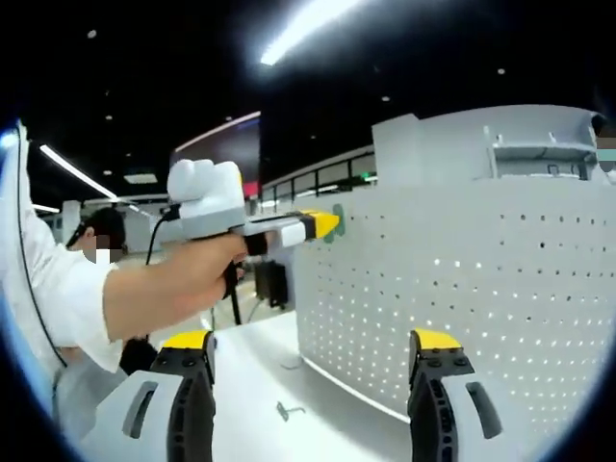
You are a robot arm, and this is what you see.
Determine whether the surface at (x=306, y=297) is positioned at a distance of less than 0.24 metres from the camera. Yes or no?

No

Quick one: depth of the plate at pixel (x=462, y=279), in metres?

Approximately 0.174 metres

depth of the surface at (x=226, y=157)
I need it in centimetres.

Approximately 70.2 centimetres

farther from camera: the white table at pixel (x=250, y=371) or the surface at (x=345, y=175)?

The surface at (x=345, y=175)

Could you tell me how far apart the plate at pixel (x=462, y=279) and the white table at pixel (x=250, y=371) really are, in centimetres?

Approximately 45.1 centimetres

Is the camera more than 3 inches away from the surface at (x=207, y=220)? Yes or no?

Yes

